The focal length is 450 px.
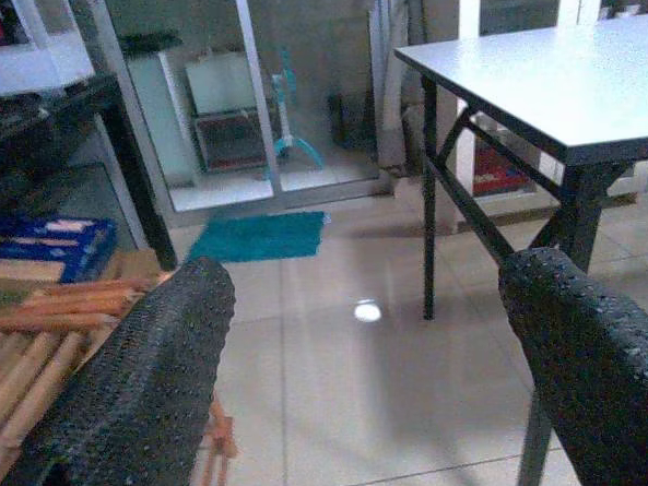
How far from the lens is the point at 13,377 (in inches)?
22.18

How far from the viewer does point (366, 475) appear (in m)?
0.89

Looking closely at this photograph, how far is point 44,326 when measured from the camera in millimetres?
635

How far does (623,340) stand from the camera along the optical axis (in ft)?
0.21

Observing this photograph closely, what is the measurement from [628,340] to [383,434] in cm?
98.2

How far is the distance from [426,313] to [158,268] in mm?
739

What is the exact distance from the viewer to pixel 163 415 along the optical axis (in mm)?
67

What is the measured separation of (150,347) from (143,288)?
69.7 cm

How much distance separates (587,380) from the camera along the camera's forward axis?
0.07 metres

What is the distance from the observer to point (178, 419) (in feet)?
0.23

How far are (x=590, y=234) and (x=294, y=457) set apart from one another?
74.8cm

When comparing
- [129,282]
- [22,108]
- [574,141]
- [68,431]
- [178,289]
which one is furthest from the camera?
[22,108]

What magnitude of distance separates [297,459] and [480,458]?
374 millimetres

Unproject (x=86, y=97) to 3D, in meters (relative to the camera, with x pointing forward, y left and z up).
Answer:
(1.127, 0.599, 0.368)

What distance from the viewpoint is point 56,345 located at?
25.07 inches

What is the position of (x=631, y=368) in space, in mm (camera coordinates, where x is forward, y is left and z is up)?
(62, -44, -18)

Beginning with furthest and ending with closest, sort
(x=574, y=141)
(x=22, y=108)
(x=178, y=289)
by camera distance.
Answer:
(x=22, y=108)
(x=574, y=141)
(x=178, y=289)

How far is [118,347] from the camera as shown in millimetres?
69

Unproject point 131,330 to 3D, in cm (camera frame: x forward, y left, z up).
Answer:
(7.3, 3.1, -1.4)

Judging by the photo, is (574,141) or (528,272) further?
(574,141)

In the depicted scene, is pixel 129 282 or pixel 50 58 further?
pixel 50 58
